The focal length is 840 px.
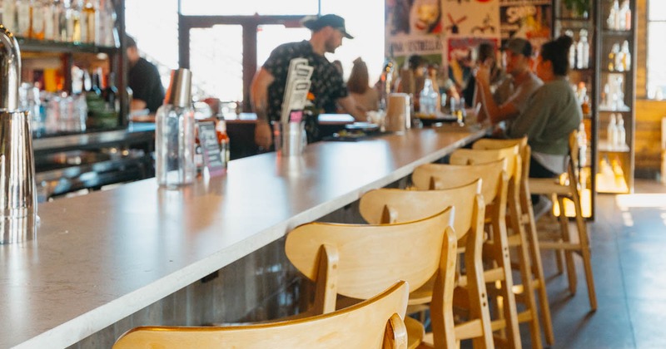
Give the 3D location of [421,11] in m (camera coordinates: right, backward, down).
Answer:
(0.92, -8.72, -1.70)

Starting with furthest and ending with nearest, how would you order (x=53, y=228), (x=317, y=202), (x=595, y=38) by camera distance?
(x=595, y=38) > (x=317, y=202) > (x=53, y=228)

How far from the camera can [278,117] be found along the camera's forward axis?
5324 mm

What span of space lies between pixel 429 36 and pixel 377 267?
7.10 meters

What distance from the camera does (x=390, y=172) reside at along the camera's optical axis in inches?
113

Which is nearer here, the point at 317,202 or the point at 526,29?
the point at 317,202

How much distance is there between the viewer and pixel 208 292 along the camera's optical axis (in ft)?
7.43

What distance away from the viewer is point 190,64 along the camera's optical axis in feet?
32.7

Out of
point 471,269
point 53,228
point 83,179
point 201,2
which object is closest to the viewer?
point 53,228

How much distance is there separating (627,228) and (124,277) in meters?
6.22

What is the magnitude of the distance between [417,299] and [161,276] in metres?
1.23

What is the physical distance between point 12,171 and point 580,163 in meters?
6.31

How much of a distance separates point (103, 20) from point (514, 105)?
283 cm

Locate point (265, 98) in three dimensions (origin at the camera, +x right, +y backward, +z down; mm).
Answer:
(-427, -5348, -486)

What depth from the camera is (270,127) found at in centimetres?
529

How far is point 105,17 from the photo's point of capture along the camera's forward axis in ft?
16.7

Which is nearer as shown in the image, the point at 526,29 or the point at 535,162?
the point at 535,162

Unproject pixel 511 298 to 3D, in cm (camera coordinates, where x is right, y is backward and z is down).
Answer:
(72, -338, 50)

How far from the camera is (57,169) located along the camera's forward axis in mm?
4562

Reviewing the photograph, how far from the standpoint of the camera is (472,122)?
5.59 m

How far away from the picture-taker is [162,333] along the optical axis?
1052 millimetres

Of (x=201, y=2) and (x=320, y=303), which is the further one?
(x=201, y=2)

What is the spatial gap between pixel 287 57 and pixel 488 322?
293cm
